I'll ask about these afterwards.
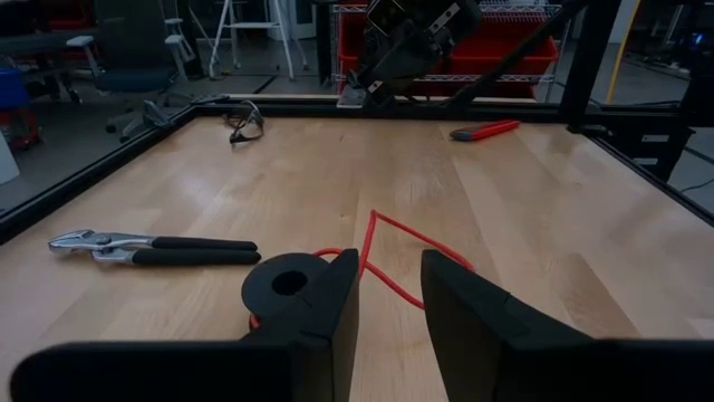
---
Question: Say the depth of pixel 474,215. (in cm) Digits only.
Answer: 39.3

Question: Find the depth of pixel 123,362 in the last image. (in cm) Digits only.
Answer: 3.5

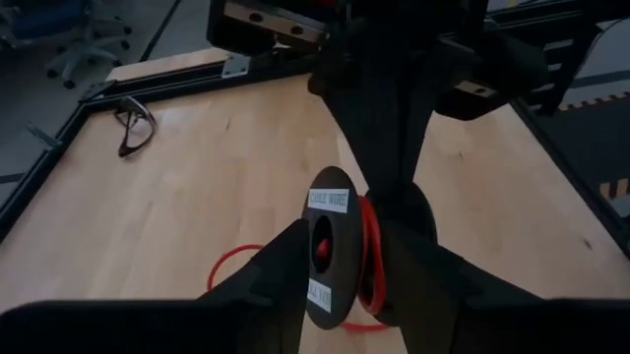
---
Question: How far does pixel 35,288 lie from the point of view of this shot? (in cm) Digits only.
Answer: 37.0

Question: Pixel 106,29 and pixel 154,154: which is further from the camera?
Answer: pixel 106,29

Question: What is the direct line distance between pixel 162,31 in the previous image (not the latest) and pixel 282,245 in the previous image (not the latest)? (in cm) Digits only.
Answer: 317.5

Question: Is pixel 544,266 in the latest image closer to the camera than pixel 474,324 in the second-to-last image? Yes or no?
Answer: No

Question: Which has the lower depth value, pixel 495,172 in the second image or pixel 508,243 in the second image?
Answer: pixel 508,243 in the second image

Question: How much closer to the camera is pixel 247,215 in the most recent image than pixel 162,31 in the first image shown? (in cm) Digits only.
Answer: 241.2

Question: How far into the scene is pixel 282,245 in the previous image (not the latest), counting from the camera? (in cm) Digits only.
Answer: 35.1

